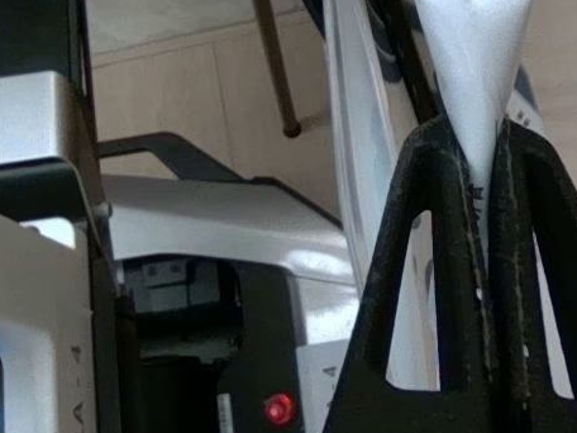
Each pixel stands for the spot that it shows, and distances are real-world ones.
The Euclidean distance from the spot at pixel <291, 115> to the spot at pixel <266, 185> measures 285 millimeters.
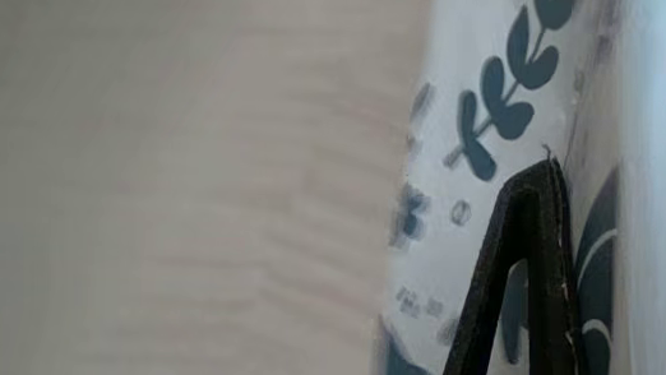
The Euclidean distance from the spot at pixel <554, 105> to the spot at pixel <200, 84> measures 203 millimeters.
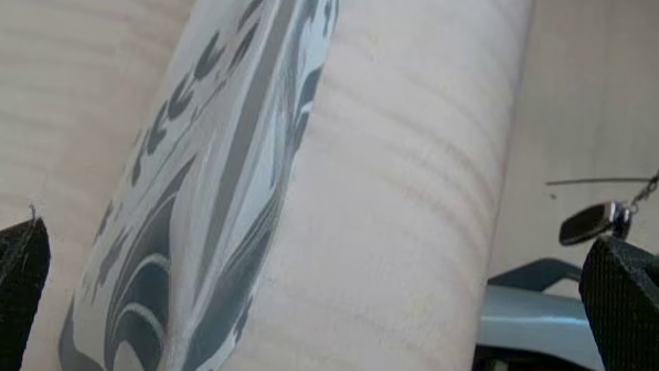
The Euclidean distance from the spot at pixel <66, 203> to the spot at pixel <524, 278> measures 701 millimeters.
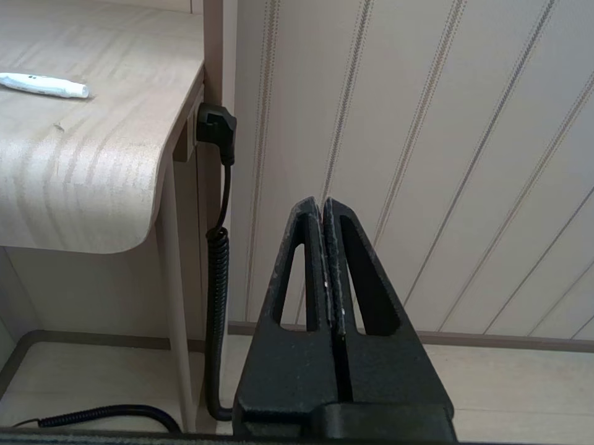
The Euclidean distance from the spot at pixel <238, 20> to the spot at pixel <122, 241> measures 363 millimeters.
